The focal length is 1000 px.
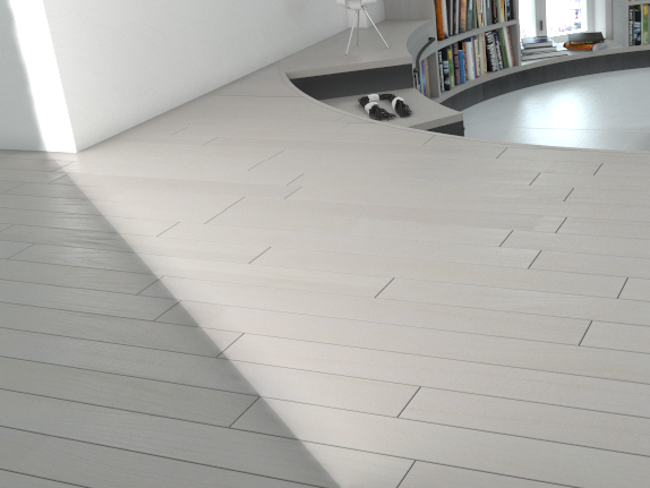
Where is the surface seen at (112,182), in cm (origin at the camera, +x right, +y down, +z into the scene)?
(-80, -23, 390)

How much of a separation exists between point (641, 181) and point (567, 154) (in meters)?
0.40

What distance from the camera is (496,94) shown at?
717 centimetres

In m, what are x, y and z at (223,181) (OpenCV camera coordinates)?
(-0.37, -0.23, 3.75)

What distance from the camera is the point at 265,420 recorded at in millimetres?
2159

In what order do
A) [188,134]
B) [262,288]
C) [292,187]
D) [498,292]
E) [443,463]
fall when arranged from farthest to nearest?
1. [188,134]
2. [292,187]
3. [262,288]
4. [498,292]
5. [443,463]

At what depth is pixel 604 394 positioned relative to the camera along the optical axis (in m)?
2.07

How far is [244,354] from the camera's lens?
8.04 feet

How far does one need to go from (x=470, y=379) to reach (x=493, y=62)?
5243mm

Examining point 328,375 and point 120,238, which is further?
point 120,238

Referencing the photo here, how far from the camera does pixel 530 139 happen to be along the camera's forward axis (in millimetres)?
6118

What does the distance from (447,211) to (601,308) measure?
33.5 inches

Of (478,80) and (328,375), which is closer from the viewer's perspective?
(328,375)

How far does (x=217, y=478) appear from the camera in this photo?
1984 mm

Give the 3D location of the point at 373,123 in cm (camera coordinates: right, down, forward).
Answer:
(21, -51, 426)

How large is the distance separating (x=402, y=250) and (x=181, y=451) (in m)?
1.07

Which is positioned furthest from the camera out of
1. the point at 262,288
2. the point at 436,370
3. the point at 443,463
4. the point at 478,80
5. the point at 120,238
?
the point at 478,80

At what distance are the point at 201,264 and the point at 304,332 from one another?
0.61 m

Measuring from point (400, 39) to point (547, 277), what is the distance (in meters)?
3.55

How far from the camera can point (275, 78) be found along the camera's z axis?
529cm

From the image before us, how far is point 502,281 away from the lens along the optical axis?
2.65 m

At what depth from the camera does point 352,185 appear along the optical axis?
3540 mm
